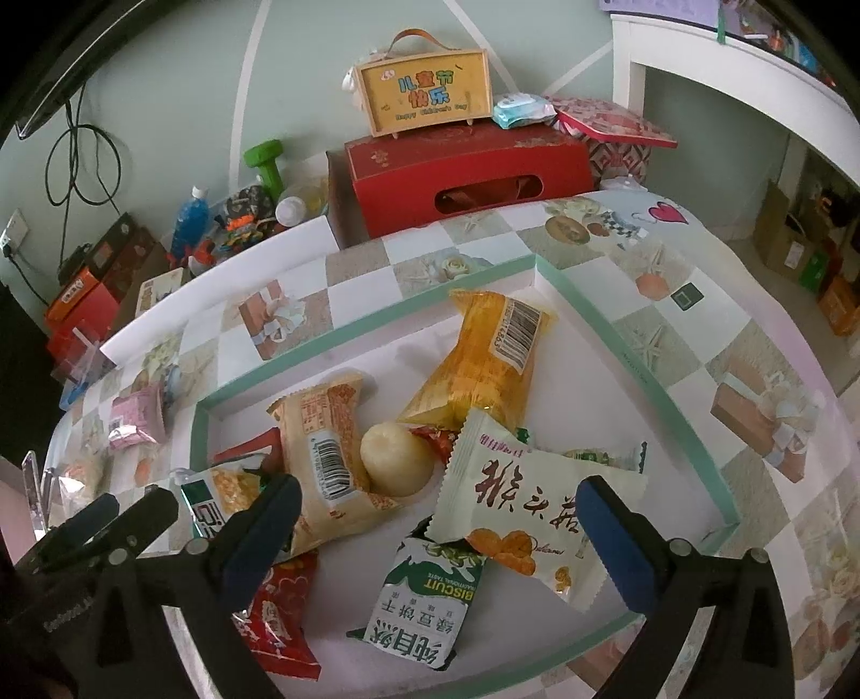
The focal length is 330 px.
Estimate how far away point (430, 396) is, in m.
0.172
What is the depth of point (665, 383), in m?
0.186
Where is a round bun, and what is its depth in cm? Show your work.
Pixel: (395, 457)
Opposite edges: (365, 470), (433, 444)
Size in the image = sqrt((433 - 365)^2 + (470 - 444)^2) = 73 px
Actual size: about 3.8 cm
Distance from the camera = focal length * actual size / size in the image = 330 * 3.8 / 73 = 17.2 cm
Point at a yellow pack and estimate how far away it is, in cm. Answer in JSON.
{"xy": [484, 360], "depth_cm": 16.6}
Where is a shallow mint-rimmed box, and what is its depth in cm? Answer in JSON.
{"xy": [615, 350], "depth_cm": 18.9}
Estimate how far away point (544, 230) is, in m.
0.290
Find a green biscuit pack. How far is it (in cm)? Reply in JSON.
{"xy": [424, 608], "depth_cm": 12.3}
